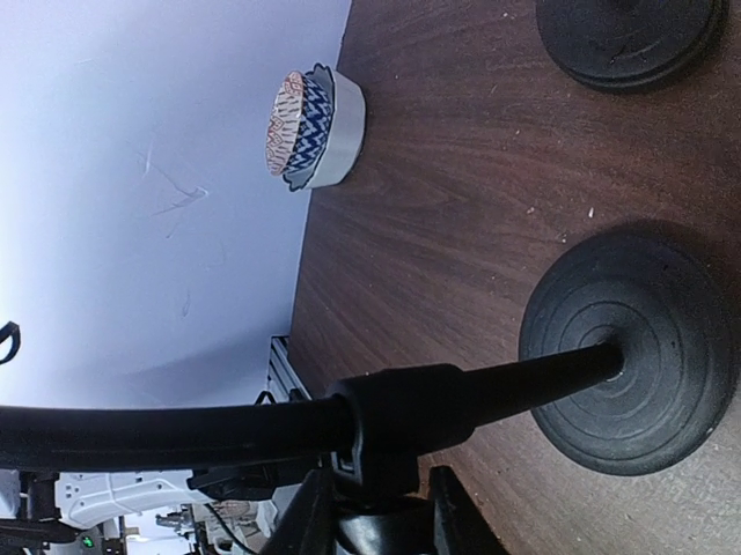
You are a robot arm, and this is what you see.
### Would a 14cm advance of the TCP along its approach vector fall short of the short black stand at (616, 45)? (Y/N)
N

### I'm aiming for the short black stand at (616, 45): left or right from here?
right

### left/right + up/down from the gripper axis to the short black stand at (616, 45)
11.1cm to the right; 13.0cm up

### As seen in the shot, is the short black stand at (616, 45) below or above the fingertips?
above

